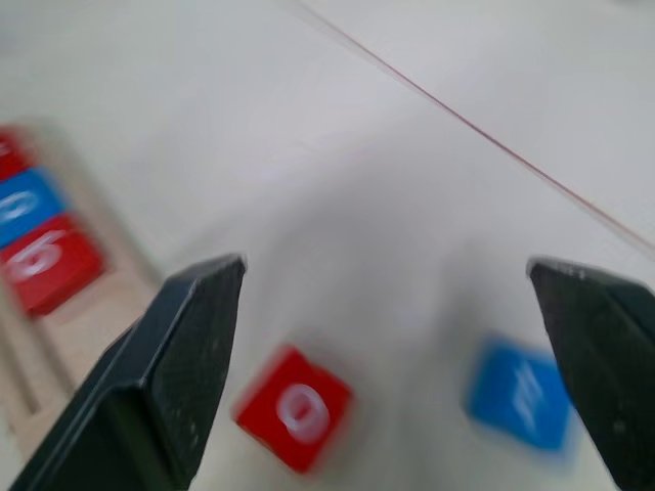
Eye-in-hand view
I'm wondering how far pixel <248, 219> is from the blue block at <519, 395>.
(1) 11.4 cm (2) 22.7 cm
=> 1
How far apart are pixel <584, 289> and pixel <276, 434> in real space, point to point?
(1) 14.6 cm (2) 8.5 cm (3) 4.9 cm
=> 2
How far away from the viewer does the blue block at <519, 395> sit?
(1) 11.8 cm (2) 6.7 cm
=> 1
